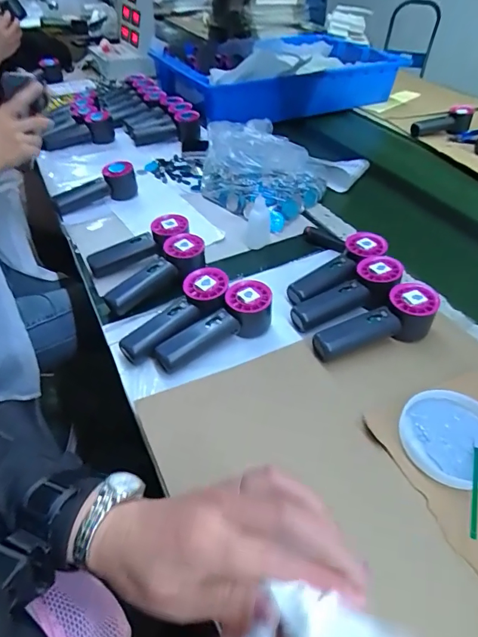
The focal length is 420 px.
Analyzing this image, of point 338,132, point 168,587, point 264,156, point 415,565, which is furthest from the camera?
point 338,132

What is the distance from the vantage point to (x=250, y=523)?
245 mm

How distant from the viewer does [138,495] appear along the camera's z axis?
310mm

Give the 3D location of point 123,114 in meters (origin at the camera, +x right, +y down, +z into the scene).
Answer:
(-0.308, -0.542, 1.118)

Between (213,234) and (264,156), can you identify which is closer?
(213,234)

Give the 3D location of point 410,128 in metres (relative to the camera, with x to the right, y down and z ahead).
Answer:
(0.432, -0.480, 1.069)

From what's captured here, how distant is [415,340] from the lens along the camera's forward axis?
1.739 ft

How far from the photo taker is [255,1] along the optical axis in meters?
1.501

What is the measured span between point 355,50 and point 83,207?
3.454 ft

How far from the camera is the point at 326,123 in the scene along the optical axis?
1.114 meters

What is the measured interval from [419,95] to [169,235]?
1.151 metres

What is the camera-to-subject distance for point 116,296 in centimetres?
54.5

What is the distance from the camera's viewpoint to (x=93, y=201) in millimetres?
780

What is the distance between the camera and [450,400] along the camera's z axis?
0.449 meters

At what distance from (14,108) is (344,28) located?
144.5 centimetres

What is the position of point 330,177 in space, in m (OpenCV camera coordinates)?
(0.180, -0.279, 0.836)

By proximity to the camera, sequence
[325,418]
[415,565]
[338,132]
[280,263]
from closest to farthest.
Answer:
1. [415,565]
2. [325,418]
3. [280,263]
4. [338,132]

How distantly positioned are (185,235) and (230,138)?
0.984 feet

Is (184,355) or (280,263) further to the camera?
(280,263)

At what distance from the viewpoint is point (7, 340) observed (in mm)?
723

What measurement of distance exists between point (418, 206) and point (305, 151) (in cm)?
24.6

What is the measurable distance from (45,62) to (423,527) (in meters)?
1.562

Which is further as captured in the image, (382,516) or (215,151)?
(215,151)
